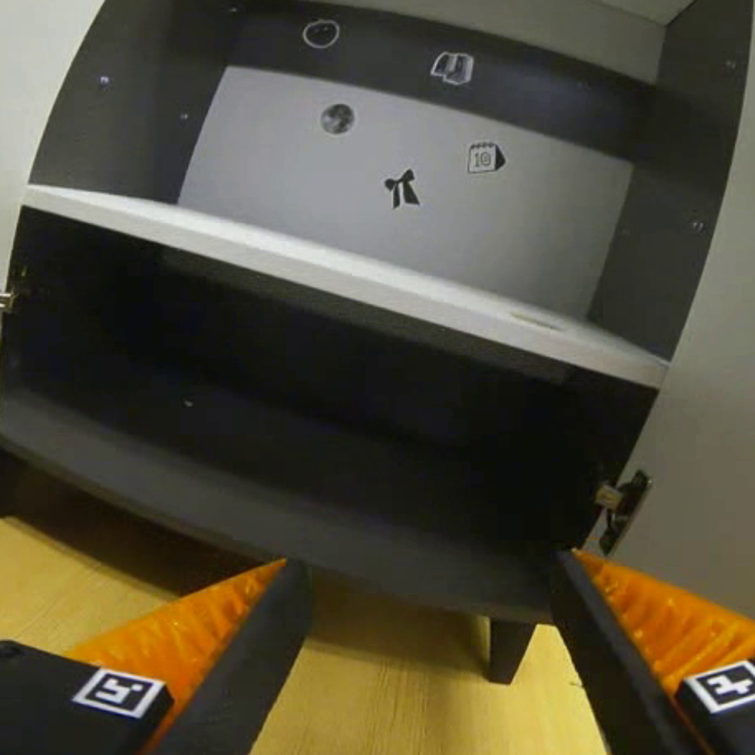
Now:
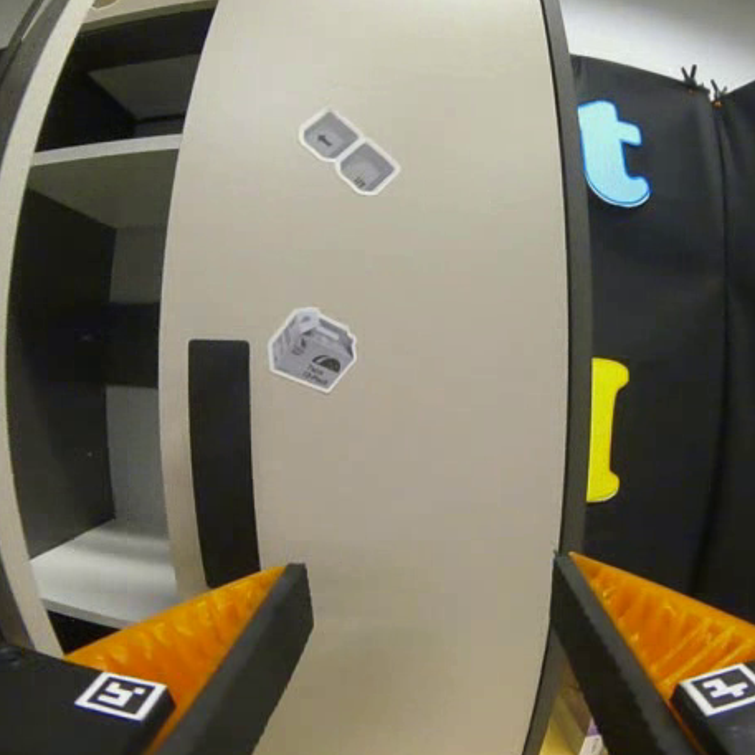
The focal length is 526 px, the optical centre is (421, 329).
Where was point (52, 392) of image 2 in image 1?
[180, 36]
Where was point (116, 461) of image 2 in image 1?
[203, 145]
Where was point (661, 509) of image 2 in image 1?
hidden
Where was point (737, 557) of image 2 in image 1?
out of view
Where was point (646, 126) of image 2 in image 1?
out of view
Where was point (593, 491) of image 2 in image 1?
hidden
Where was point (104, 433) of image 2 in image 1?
[204, 114]
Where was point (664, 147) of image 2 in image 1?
out of view
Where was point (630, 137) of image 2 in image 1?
out of view
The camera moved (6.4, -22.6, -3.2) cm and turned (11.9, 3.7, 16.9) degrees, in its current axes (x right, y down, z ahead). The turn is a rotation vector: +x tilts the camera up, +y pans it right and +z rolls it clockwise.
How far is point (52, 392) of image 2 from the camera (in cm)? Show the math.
In image 1: (180, 36)
Lens distortion: too large to triangulate
Estimated depth ≈ 45.9 cm
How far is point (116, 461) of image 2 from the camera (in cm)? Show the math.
In image 1: (203, 145)
Lens distortion: too large to triangulate
Estimated depth ≈ 56.1 cm
